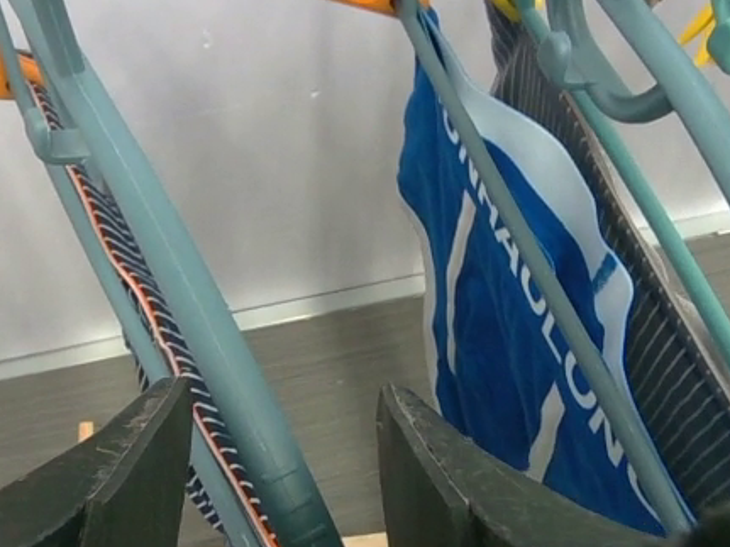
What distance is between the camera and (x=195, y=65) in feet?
1.60

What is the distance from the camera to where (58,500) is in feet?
0.26

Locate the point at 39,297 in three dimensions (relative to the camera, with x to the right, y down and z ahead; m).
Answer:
(-0.285, 0.020, 0.616)

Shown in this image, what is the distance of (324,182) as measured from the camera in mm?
602

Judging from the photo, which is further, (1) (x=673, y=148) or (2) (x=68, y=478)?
(1) (x=673, y=148)

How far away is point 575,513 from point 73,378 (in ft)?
2.11

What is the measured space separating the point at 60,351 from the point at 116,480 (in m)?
0.64

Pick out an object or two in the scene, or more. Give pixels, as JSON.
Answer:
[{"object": "teal hanger", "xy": [197, 290]}]

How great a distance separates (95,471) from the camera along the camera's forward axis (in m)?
0.09

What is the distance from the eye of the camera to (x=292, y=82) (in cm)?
52.0

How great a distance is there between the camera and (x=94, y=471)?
0.09 meters

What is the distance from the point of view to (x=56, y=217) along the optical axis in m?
0.55

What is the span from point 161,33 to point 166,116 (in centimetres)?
6.4

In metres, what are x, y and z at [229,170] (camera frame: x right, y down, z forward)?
(-0.106, -0.080, 0.565)

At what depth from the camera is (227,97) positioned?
0.51m

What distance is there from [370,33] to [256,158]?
0.13 m

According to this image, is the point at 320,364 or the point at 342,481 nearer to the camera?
the point at 342,481

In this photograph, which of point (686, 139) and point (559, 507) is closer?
point (559, 507)
